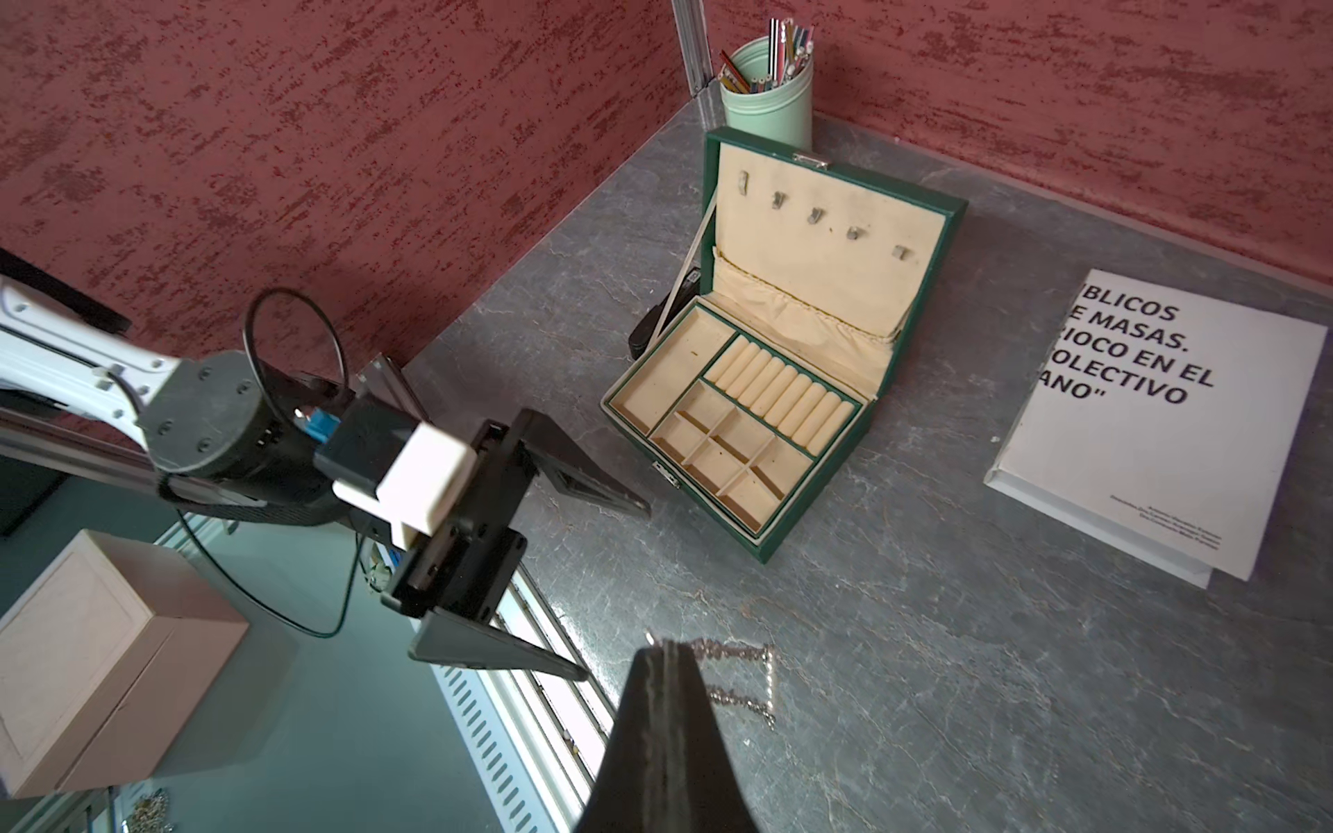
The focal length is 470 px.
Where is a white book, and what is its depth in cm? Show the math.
Pixel: (1145, 449)
Edge pixels: (1112, 544), (1191, 293)
Apparent span = sqrt((1191 - 1112)**2 + (544 - 293)**2) = 263 px
Physical span ~ 22.4 cm
Depth = focal length * physical span / apparent span = 470 * 22.4 / 263 = 40.0 cm
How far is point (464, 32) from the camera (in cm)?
60.1
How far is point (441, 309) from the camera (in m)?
0.78
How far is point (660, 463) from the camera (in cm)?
46.8
